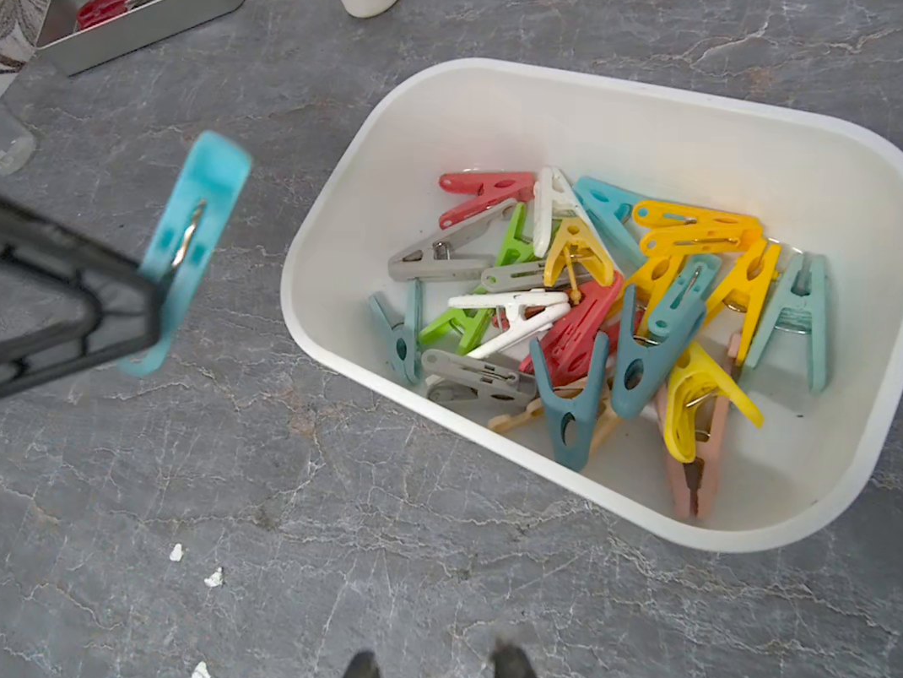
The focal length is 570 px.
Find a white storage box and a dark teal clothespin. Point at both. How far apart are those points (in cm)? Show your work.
White storage box: at (798, 169), depth: about 23.4 cm
Dark teal clothespin: at (562, 411), depth: about 24.3 cm
Gap across the image: about 13.2 cm
Depth gap = 24.3 - 23.4 = 0.9 cm
Total distance = sqrt(gap across the image^2 + depth gap^2) = sqrt(13.2^2 + 0.9^2) = 13.2 cm
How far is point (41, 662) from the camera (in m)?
0.317
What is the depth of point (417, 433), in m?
0.296
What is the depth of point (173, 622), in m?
0.300
